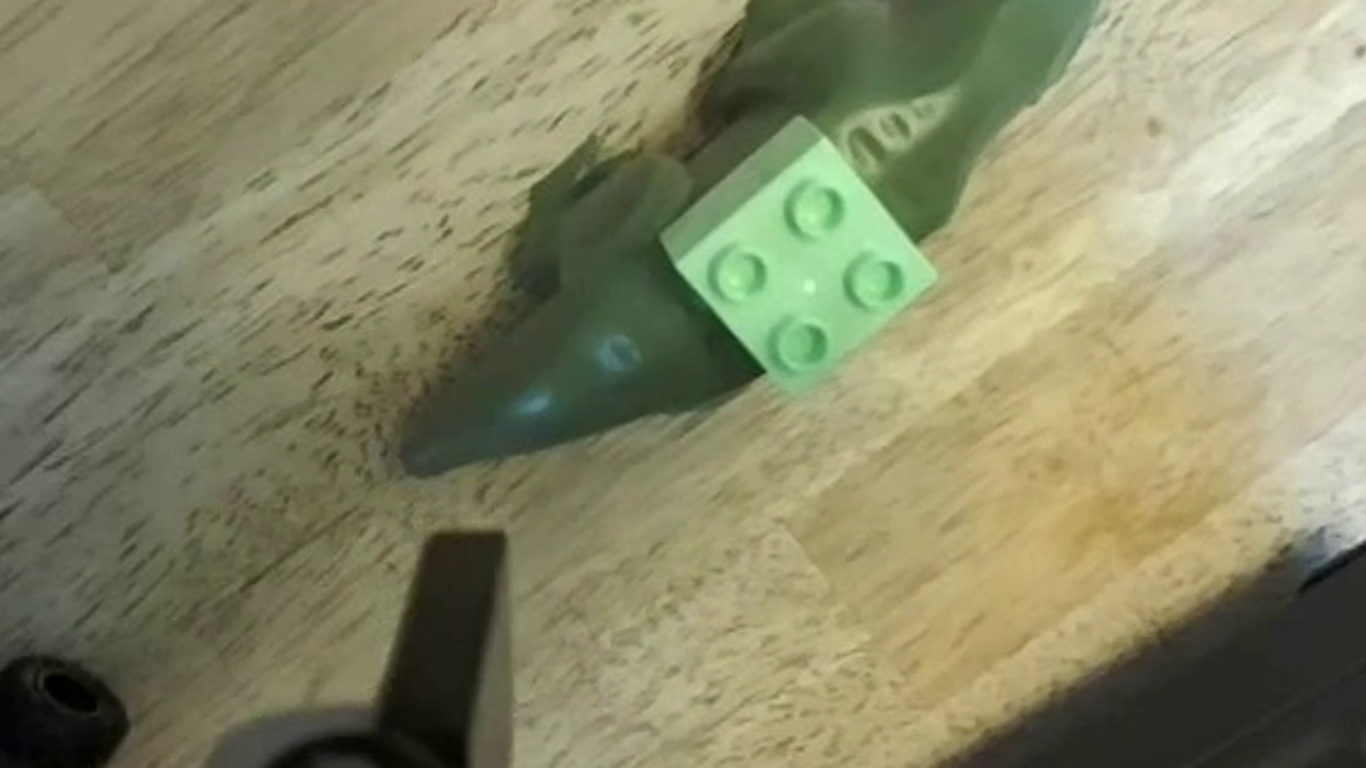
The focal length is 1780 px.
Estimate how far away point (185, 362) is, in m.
0.351
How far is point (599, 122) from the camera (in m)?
0.348
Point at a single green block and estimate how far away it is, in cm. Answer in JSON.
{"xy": [802, 253], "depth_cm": 28.8}
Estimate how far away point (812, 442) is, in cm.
38.1
